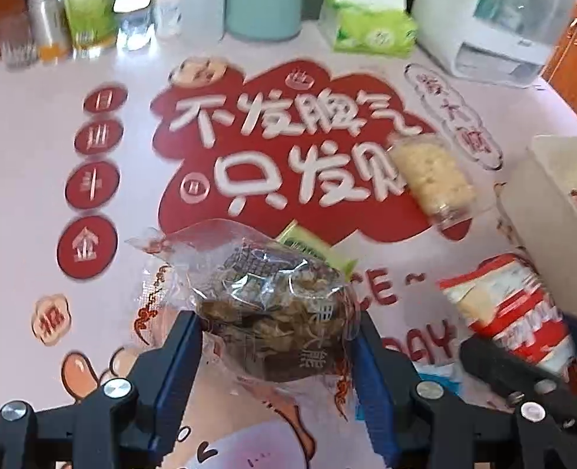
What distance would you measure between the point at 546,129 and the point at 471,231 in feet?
1.13

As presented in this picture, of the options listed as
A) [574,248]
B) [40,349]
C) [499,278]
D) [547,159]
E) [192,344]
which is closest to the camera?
[192,344]

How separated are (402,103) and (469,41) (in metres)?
0.16

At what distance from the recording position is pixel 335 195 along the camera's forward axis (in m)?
0.33

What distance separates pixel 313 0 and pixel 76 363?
625 millimetres

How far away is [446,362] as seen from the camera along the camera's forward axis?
250 millimetres

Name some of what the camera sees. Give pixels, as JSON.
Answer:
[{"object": "clear-wrapped brown snack", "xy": [271, 301]}]

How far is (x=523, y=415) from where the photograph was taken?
6.5 centimetres

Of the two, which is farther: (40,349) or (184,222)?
(184,222)

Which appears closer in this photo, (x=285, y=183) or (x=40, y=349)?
(x=40, y=349)

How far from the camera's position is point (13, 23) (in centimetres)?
33.3

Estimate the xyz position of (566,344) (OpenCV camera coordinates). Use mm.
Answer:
(131, 52, 127)

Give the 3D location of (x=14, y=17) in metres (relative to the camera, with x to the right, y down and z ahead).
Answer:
(-0.380, -0.306, 0.329)

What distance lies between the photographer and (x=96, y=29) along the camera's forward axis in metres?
0.39

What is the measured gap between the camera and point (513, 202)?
0.33 meters

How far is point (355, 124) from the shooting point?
1.270ft

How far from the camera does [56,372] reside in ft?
0.67

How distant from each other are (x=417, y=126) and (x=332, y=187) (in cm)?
16.2
